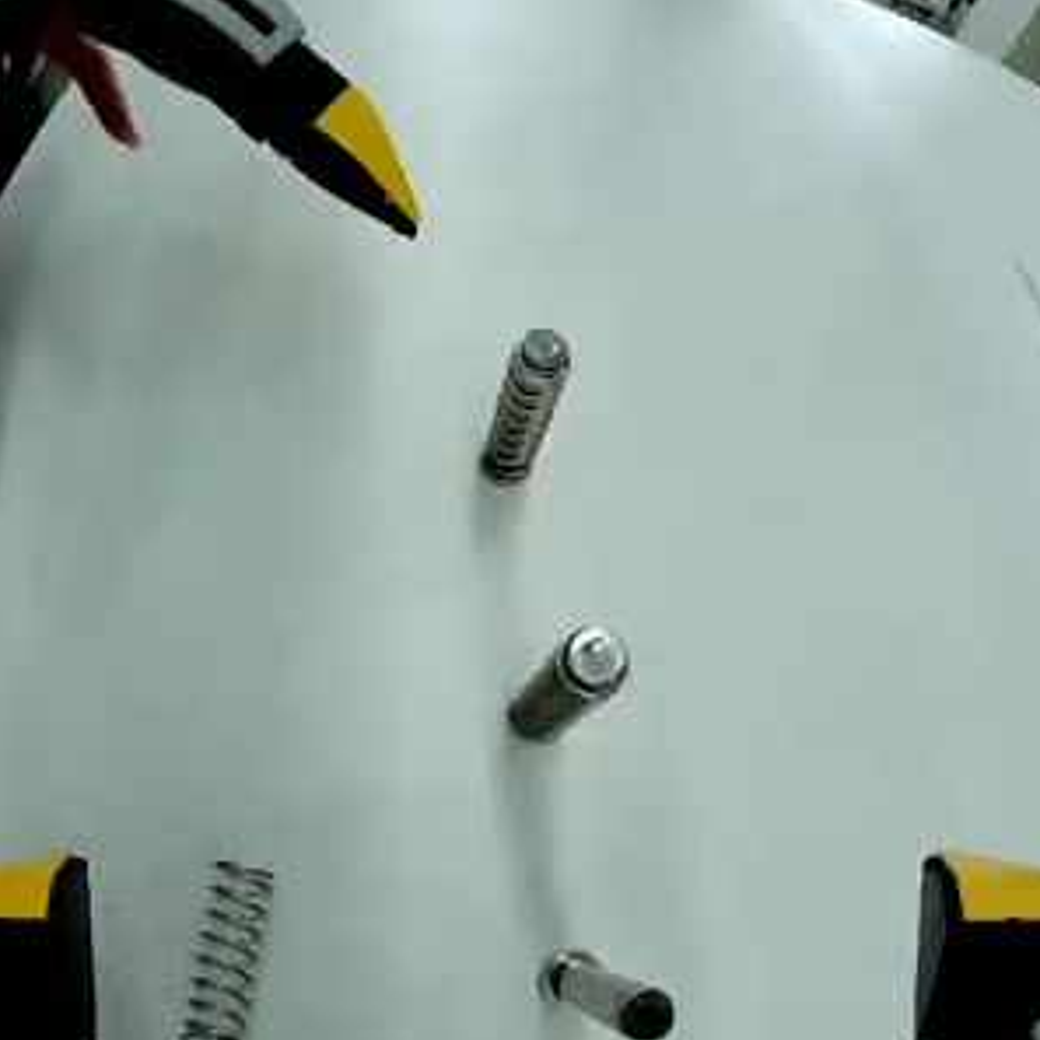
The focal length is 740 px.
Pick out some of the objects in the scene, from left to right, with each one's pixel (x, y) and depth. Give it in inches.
- metal pin: [537, 372], 7.2 in
- metal pin: [586, 667], 5.8 in

